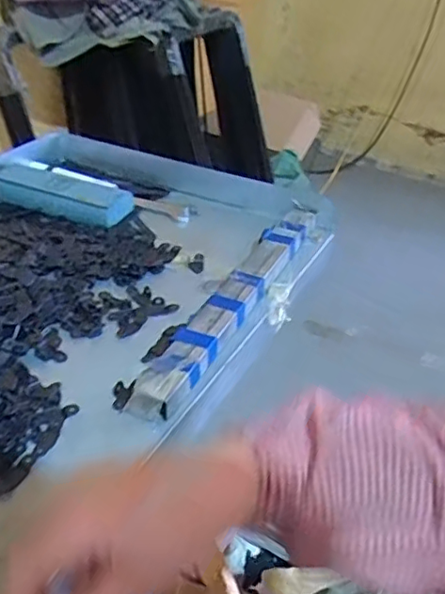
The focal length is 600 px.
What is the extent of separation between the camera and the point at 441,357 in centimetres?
178.6

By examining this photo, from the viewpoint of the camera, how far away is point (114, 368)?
476 mm

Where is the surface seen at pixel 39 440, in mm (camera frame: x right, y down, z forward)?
(-127, 99, 411)

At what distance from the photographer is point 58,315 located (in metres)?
0.518

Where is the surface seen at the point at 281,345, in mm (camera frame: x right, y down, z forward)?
(186, 155, 1881)

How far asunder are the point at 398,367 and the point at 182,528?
5.297ft

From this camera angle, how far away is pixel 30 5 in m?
1.466

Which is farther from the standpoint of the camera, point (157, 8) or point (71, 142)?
point (157, 8)

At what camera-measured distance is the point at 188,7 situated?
4.956 ft

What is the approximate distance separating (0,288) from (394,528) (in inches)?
15.44

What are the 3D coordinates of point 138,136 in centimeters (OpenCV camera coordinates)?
(-23.8, -45.3, 171.3)

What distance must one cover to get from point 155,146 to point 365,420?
4.895 feet

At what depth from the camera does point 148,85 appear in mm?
1574

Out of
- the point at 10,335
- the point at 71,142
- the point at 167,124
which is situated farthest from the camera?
the point at 167,124

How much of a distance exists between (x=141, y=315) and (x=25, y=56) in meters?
1.395

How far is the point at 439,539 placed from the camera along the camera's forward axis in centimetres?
32.4

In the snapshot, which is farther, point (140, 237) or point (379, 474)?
point (140, 237)

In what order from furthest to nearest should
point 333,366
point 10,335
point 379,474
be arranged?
1. point 333,366
2. point 10,335
3. point 379,474

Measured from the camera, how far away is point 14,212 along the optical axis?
2.249 ft

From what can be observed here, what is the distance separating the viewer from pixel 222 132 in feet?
6.461

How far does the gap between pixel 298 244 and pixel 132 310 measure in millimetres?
201

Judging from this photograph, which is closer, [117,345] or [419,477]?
[419,477]

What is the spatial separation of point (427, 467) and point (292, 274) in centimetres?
30.5
